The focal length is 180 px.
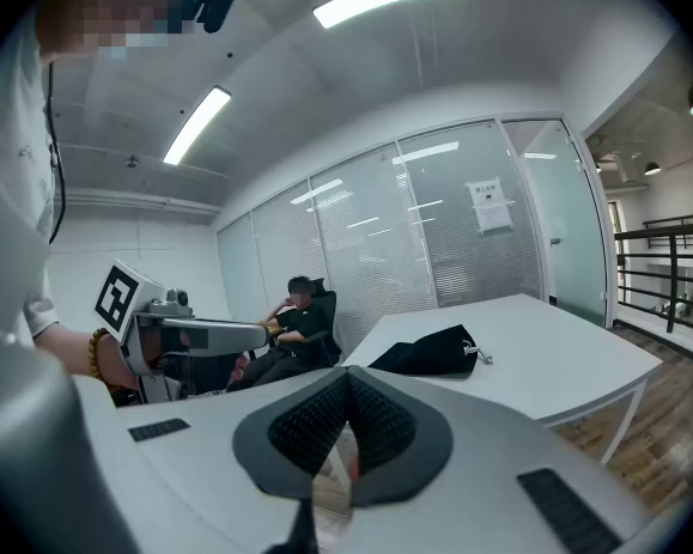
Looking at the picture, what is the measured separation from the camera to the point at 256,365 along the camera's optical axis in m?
1.175

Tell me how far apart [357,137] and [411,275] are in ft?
5.550

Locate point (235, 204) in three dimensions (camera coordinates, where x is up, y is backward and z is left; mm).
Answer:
(1255, -2752, 1914)

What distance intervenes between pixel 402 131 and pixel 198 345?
2.316 metres

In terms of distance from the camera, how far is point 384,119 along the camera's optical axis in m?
1.670

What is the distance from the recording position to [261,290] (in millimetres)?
2569

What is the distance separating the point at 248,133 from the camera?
7.910 ft

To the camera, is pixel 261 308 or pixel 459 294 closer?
pixel 459 294

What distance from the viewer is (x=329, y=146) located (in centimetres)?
196.5

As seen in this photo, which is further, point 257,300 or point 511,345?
point 257,300

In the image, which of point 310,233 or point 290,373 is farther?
point 310,233

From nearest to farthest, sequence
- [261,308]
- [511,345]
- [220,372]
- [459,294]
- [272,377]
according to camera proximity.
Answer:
1. [220,372]
2. [511,345]
3. [272,377]
4. [459,294]
5. [261,308]

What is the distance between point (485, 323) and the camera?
70.5cm

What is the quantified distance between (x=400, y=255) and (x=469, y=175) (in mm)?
1036

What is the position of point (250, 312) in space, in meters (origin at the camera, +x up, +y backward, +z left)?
(-0.576, -2.725, 1.540)

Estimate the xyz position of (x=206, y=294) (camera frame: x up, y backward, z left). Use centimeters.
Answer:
(-30.7, -270.8, 241.3)

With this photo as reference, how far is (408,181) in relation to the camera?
163.5cm

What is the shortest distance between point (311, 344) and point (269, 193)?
7.221ft

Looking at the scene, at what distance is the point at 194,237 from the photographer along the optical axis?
8.925ft

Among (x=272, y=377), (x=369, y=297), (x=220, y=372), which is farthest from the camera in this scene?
(x=369, y=297)

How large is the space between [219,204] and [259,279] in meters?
1.870

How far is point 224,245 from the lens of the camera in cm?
294.3

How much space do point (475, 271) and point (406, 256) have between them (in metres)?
0.664
